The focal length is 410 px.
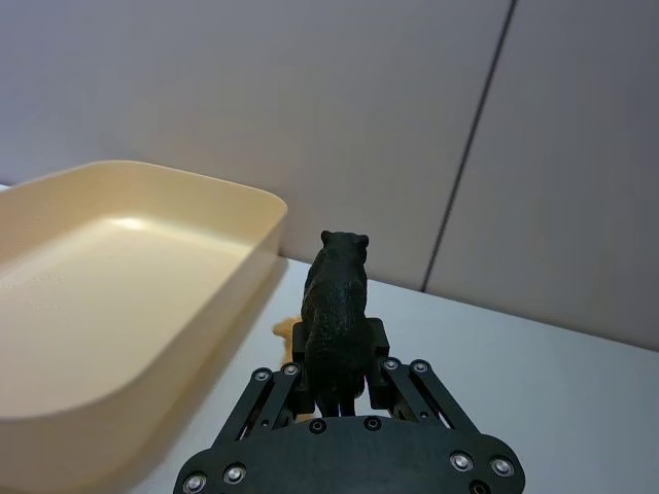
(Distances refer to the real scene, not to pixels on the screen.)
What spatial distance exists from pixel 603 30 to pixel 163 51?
0.423 metres

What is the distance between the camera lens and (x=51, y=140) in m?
0.520

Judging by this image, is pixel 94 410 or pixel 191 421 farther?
pixel 191 421

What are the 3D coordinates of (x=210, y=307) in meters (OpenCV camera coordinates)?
(-0.085, 0.044, 0.294)

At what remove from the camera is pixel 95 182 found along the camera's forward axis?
1.557 feet

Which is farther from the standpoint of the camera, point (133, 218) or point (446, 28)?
point (133, 218)

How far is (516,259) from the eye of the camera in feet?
1.470

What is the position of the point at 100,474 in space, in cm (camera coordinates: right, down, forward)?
(-13.4, 13.4, 23.6)

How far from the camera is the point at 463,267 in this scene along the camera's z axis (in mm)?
468

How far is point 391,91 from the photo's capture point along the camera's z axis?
40.2cm

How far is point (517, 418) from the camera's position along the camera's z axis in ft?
1.129

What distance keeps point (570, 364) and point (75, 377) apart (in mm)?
461

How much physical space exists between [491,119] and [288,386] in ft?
1.141

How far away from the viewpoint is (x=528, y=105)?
37.6 centimetres

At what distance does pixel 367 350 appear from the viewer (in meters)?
0.151

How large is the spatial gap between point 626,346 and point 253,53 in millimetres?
524

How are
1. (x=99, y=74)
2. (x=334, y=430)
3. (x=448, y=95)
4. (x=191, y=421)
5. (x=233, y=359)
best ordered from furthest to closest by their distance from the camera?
(x=99, y=74) → (x=448, y=95) → (x=233, y=359) → (x=191, y=421) → (x=334, y=430)

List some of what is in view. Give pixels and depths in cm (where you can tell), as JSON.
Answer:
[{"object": "box", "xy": [155, 341]}, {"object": "black toy animal", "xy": [337, 293], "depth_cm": 15.7}]
